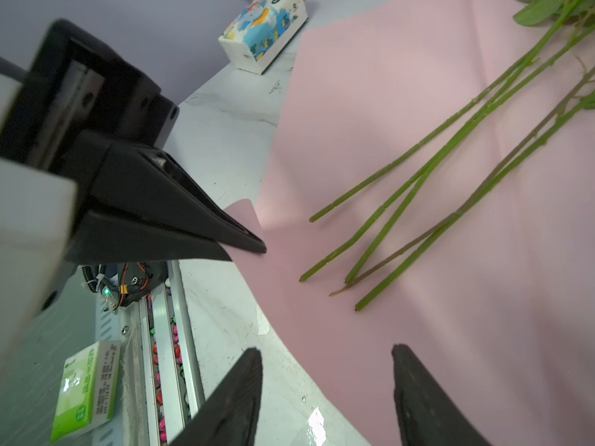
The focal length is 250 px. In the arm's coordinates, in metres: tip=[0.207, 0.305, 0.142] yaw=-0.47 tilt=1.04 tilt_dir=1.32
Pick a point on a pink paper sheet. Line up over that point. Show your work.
Pink paper sheet: pixel (537, 309)
Going straight down, the gripper lands at: (376, 366)
Error right in the image ≈ 0.117 m
Error up in the image ≈ 0.032 m
Image right, in the arm's axes = (cos(yaw), sin(yaw)) = (cos(-0.47), sin(-0.47)) = (0.892, -0.453)
Image up, in the arm's axes = (-sin(yaw), cos(yaw)) = (0.453, 0.892)
Move = error right · image right + error up · image up = 0.117 · (0.892, -0.453) + 0.032 · (0.453, 0.892) = (0.119, -0.024) m
Goal = tip + move = (0.207, 0.305) + (0.119, -0.024) = (0.326, 0.281) m
Distance to move = √(0.119² + (-0.024)²) = 0.121 m
Lined up before the move (within 0.02 m)? 0.121 ≥ 0.02, so no
